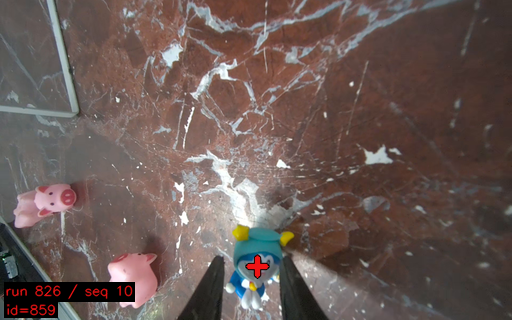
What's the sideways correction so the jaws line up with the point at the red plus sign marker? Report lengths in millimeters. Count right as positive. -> 5
